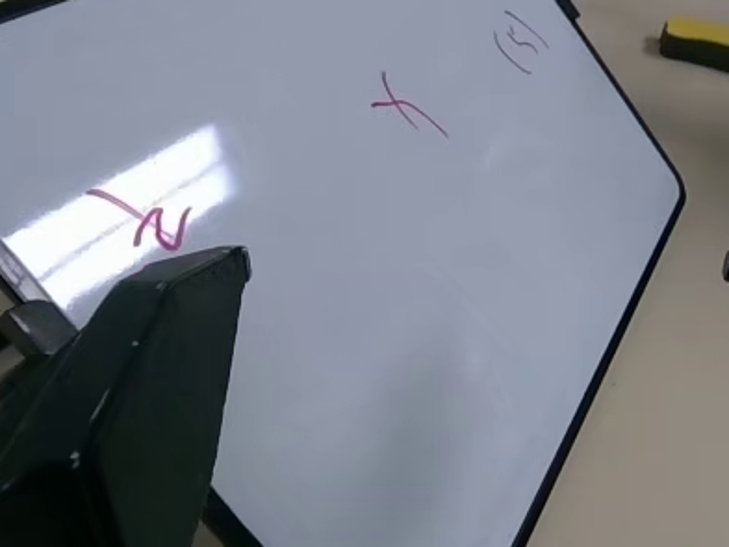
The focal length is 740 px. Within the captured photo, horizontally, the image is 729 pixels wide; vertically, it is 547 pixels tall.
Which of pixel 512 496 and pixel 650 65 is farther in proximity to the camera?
pixel 650 65

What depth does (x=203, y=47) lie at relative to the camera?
220mm

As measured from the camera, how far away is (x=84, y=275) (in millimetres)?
181

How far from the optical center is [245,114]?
0.223 m

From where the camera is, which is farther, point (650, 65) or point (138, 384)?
point (650, 65)

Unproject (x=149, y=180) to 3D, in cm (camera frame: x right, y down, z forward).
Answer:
(-5.7, -2.5, 19.9)

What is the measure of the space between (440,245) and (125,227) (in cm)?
11.1

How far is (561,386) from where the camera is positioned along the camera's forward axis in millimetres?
274

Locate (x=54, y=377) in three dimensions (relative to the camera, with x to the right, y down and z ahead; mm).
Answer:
(-27, 9, 68)

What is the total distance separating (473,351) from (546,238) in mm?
72

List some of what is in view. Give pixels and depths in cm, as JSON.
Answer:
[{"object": "eraser", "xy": [707, 45], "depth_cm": 50.4}]

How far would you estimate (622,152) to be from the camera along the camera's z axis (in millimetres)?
356

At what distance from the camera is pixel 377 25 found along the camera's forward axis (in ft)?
0.890

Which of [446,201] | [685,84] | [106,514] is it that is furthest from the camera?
[685,84]

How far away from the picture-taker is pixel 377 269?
0.237 metres

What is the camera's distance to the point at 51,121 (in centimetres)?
18.8

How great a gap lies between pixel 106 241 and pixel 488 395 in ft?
0.437

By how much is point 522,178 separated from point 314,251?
0.116m
